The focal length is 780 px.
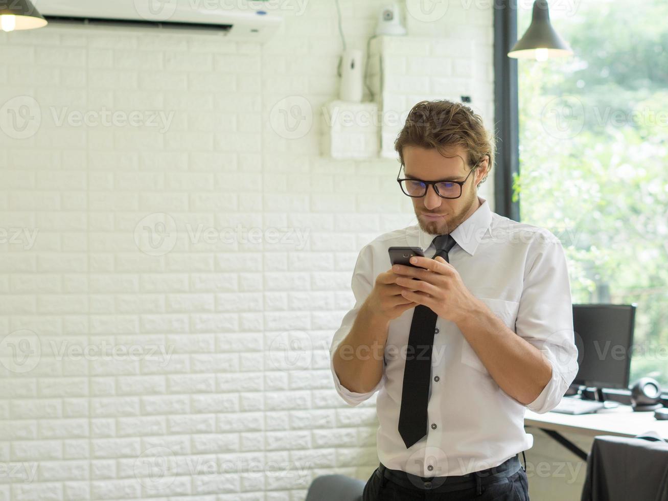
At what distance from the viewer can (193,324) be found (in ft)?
11.7

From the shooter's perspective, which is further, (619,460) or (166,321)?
(166,321)

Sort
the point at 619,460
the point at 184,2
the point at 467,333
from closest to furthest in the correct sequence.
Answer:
the point at 467,333
the point at 619,460
the point at 184,2

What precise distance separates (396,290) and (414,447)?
37 centimetres

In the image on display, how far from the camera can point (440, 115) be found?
1.77 m

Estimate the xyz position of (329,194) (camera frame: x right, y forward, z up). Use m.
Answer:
(-0.02, 3.75, 0.27)

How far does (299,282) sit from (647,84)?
1.82 m

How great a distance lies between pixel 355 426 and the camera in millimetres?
3751

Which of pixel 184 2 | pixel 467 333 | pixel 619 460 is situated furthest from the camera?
pixel 184 2

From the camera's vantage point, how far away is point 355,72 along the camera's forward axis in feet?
12.1

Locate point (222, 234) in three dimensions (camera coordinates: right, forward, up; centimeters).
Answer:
(-52, 361, 7)

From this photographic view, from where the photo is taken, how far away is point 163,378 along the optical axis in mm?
3522

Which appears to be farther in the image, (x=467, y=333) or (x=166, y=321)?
(x=166, y=321)

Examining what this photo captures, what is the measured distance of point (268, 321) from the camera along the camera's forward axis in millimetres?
3659

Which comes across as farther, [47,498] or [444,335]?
[47,498]

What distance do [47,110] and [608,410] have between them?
9.05 ft

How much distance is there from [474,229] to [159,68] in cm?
216

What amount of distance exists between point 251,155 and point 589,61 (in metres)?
1.68

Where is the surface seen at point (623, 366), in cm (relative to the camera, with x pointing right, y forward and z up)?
(122, 329, -49)

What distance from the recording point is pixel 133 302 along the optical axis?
11.5ft

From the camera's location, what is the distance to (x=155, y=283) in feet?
11.6

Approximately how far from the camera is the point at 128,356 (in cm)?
348

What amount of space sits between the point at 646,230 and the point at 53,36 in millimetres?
2773
